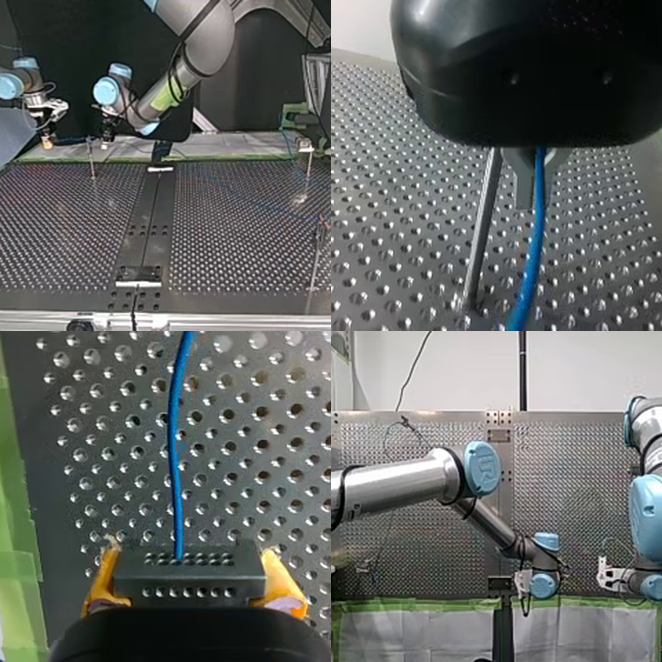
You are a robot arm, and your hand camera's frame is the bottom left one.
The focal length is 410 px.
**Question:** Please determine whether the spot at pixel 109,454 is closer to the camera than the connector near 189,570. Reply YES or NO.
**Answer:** NO

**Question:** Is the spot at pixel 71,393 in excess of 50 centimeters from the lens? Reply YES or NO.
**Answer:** NO

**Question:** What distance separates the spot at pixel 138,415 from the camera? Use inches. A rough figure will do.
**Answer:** 10 inches

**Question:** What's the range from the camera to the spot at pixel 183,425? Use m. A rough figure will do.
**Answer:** 0.26 meters

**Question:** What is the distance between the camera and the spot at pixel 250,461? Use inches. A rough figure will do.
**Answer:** 10 inches

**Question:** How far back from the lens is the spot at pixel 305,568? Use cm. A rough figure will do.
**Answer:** 28 centimeters

